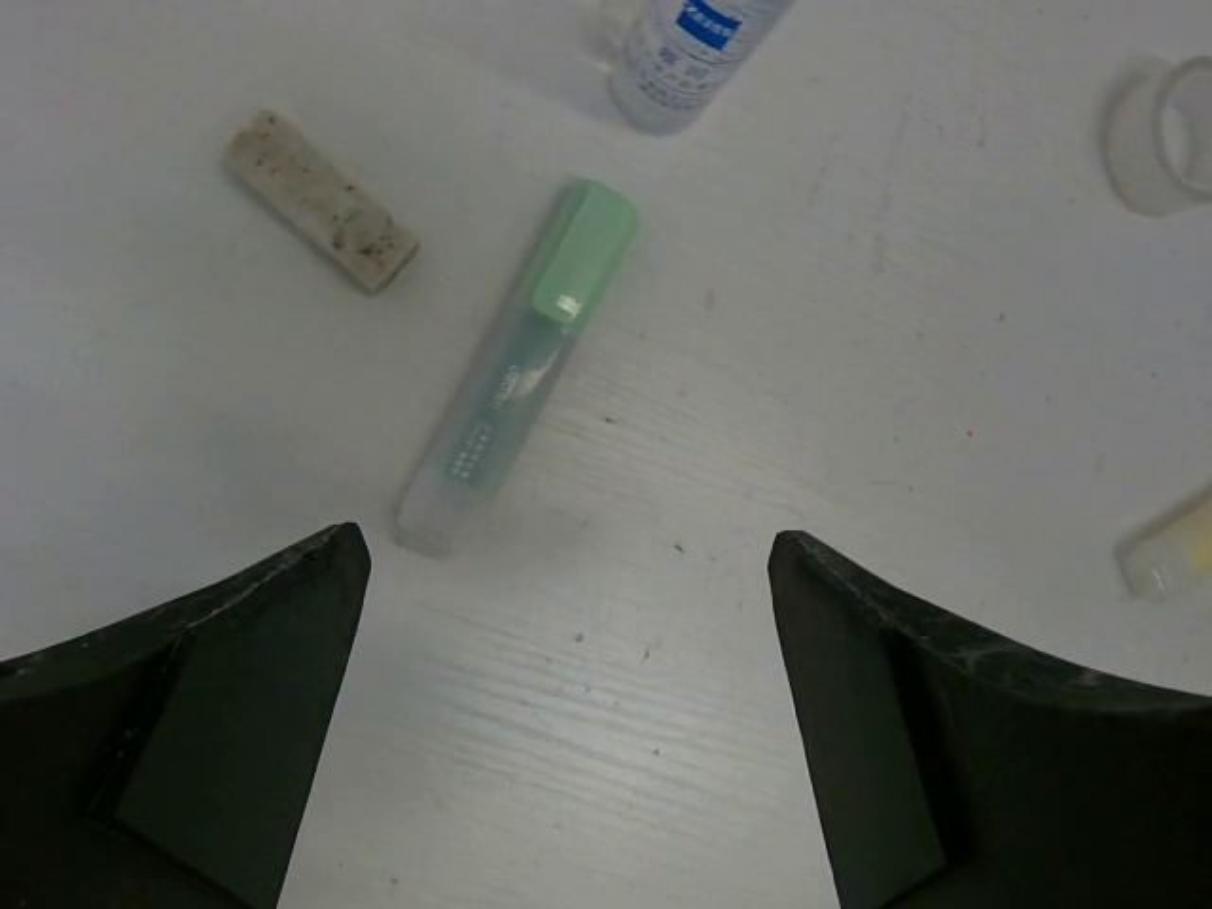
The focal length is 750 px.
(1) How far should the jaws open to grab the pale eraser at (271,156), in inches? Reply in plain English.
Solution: The estimated width of the pale eraser at (271,156) is 0.7 inches.
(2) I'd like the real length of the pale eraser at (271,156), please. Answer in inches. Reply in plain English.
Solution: Lengthwise, the pale eraser at (271,156) comes in at around 2.2 inches.
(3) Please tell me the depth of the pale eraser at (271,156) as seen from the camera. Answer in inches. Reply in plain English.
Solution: From where the picture was taken, the pale eraser at (271,156) is about 8.0 inches away.
